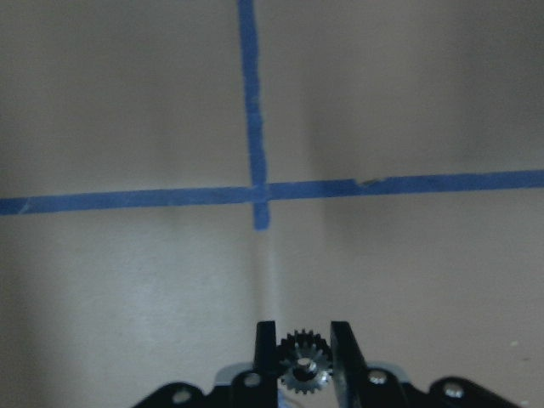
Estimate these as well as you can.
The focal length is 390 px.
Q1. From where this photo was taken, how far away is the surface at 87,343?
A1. 24.4 centimeters

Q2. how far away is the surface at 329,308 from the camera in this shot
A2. 23.6 centimeters

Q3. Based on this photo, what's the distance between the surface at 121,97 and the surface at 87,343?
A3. 15.2 centimeters

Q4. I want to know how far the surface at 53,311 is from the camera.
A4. 24.1 centimeters

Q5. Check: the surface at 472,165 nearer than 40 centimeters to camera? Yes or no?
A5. yes

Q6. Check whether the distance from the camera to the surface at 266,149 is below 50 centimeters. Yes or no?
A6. yes

